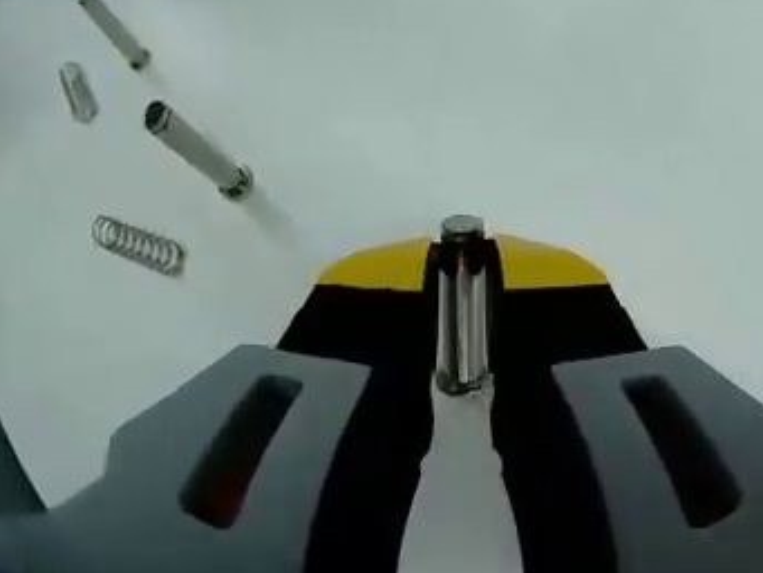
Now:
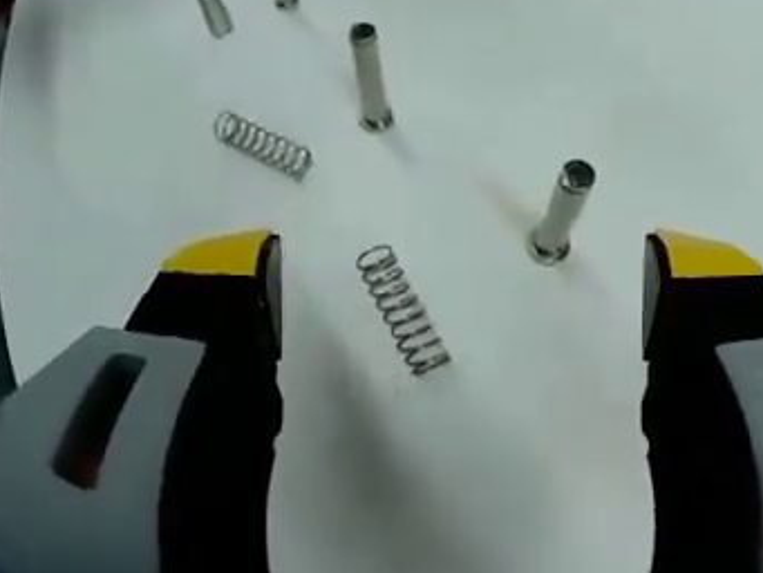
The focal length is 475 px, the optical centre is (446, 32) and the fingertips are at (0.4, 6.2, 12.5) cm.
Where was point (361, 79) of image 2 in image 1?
[186, 156]
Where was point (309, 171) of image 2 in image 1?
[185, 263]
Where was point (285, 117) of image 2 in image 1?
[155, 205]
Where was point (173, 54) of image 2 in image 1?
[55, 157]
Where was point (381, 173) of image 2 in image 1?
[249, 244]
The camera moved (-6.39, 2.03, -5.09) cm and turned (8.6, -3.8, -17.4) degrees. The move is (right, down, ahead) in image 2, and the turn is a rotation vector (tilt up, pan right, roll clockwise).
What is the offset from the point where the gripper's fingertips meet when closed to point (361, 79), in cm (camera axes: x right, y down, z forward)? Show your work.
Same point in image 1: (186, 156)
Lens distortion: too large to triangulate
Depth: about 20.6 cm
Right of the camera = (x - centre x) * depth / focal length = (361 - 446) * 20.6 / 475 = -3.7 cm
Down from the camera = (y - centre y) * depth / focal length = (79 - 32) * 20.6 / 475 = 2.0 cm
From the fingertips = (right, down, depth) - fingertips = (-3.7, 2.0, 20.6) - (0.4, 6.2, 12.5) = (-4.1, -4.2, 8.1) cm
Is that point where the fingertips would close? no
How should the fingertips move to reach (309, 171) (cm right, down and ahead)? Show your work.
Same point in image 1: (185, 263)
Lens distortion: too large to triangulate
Depth: about 20.5 cm
Right of the camera: about -6.3 cm
Down from the camera: about 6.4 cm
From the fingertips = (right, down, depth) - fingertips = (-6.3, 6.4, 20.5) - (0.4, 6.2, 12.5) = (-6.7, 0.2, 8.0) cm
Is that point where the fingertips would close? no
